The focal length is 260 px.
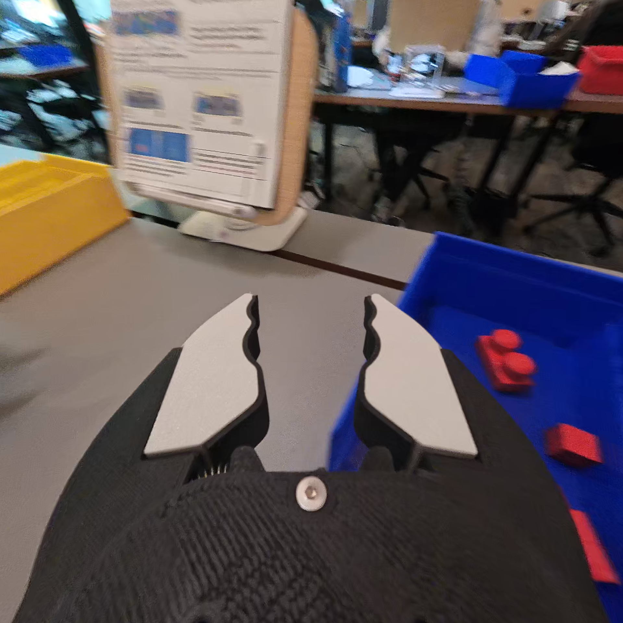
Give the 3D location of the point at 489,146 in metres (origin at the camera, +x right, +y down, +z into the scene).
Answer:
(1.866, -1.727, 2.741)

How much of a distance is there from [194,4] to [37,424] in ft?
1.711

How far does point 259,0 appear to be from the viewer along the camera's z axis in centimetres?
29.4

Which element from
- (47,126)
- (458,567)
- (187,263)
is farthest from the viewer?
(47,126)

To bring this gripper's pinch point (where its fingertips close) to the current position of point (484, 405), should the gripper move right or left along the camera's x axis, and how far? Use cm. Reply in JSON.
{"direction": "right", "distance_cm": 4.7}

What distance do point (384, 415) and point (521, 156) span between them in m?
3.618

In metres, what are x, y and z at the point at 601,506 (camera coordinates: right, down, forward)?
(0.232, 0.156, 0.209)

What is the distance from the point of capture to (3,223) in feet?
1.275

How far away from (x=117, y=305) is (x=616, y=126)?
70.88 inches

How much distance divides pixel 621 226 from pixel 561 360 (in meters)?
2.378

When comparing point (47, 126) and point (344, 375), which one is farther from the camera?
point (47, 126)

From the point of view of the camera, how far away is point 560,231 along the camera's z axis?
175.3 cm

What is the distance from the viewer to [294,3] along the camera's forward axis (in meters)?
0.286

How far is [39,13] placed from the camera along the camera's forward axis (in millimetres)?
3978

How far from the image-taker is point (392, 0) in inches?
41.84

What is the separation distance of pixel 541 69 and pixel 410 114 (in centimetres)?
60.9

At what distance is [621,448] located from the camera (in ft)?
0.705

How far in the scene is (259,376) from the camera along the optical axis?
0.080 meters

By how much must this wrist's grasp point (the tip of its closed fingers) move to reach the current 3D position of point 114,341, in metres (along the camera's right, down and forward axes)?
(-0.268, 0.048, 0.210)

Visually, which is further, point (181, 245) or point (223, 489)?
point (181, 245)

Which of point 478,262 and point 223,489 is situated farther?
point 478,262

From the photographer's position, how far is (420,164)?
167.7 cm

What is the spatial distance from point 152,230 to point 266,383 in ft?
1.419

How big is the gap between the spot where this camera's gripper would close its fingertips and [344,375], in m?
0.192

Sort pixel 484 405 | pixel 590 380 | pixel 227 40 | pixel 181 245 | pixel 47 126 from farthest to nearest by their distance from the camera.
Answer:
1. pixel 47 126
2. pixel 181 245
3. pixel 227 40
4. pixel 590 380
5. pixel 484 405

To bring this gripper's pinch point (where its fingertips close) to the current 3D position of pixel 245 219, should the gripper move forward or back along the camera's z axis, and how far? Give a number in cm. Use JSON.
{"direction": "forward", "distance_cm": 24.5}

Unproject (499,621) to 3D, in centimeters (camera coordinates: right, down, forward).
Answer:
(2.6, 4.4, 3.7)
